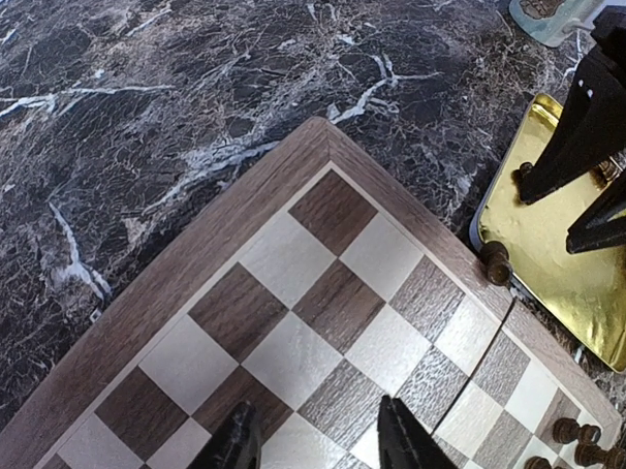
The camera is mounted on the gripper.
(1) How far forward is the pawn at 566,431, measured from the fingertips along where the gripper points in meters?
Solution: 0.018
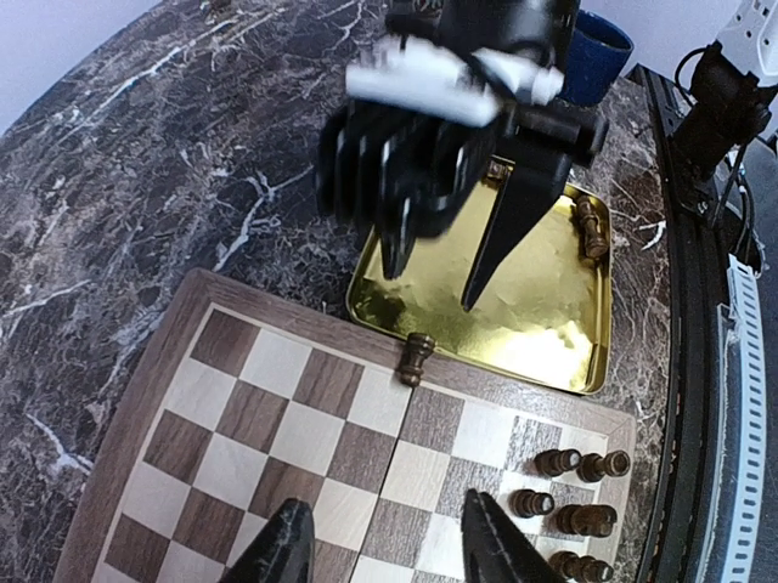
(2) How far forward is the tray at 539,324, measured from the fingertips along where the gripper points in meters?
Solution: 0.170
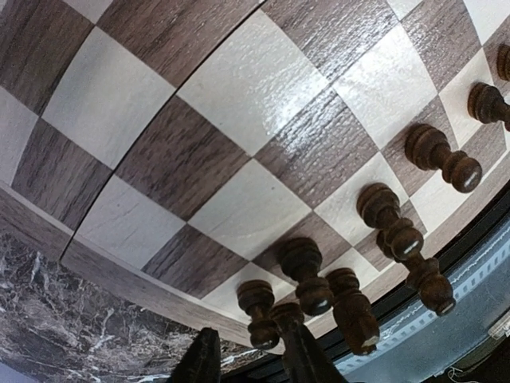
(3) How far forward is the small pawn at 256,298, measured from the fingertips along where the gripper points in meters?
Solution: 0.014
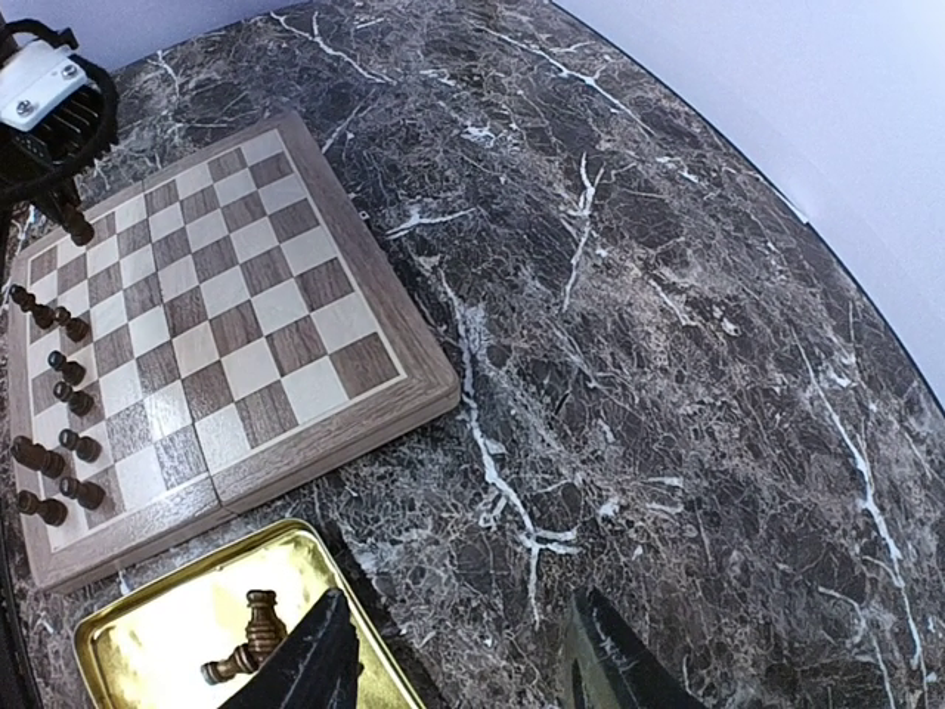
(4) How far forward is the board at 260,350, measured from the fingertips along where the gripper points in meters?
Solution: 0.187
